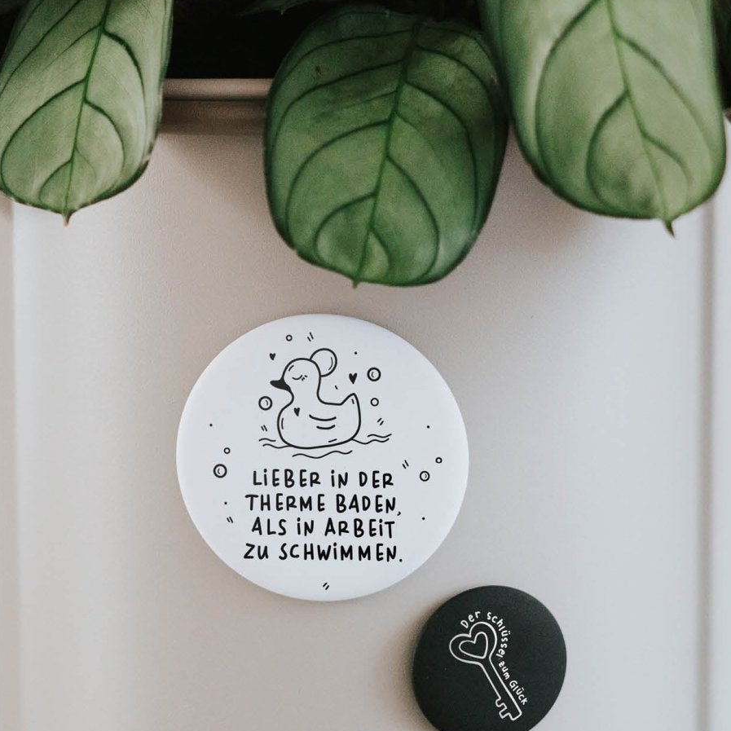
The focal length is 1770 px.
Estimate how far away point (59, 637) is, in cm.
38.8
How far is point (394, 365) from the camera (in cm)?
36.1
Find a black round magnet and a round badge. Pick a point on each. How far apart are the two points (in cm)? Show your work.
Black round magnet: pixel (488, 664), depth ≈ 36.1 cm
Round badge: pixel (321, 455), depth ≈ 36.4 cm
Gap in the image plane ≈ 5.4 cm
Depth gap = 36.4 − 36.1 = 0.3 cm
Straight-line distance = √(gap in the image plane² + depth gap²) = √(5.4² + 0.3²) = 5.4 cm
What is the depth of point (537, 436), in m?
0.367
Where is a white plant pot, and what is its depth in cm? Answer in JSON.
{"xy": [305, 684], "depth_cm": 36.8}
